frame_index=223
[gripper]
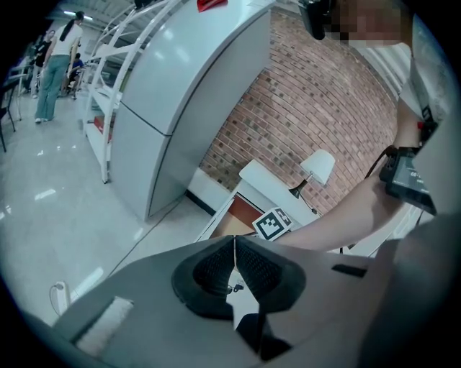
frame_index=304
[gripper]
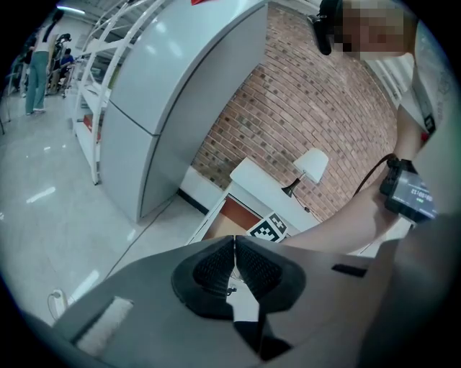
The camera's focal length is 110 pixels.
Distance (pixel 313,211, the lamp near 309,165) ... 663 millimetres
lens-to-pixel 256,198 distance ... 424 millimetres
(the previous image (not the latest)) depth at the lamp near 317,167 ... 574 millimetres
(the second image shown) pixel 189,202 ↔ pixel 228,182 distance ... 494 millimetres
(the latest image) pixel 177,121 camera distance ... 437 millimetres
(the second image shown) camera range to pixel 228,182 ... 1023 millimetres
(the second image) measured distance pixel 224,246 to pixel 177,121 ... 552 millimetres
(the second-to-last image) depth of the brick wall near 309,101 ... 661 millimetres
